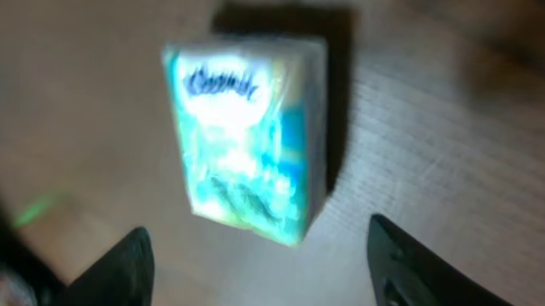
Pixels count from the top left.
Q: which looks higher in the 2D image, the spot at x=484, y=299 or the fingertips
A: The fingertips.
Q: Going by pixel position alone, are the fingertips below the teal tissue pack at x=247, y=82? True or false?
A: True.
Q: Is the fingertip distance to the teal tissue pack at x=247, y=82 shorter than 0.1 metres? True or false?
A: True.
